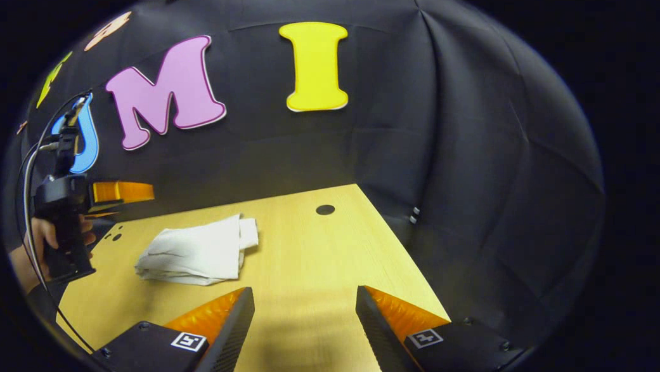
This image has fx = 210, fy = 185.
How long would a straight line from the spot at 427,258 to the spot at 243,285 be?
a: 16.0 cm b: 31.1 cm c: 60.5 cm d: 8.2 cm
c: 60.5 cm
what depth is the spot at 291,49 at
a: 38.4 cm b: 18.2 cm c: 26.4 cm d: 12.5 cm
a: 38.4 cm
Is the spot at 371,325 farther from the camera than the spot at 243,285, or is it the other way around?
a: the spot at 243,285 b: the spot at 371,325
a: the spot at 243,285
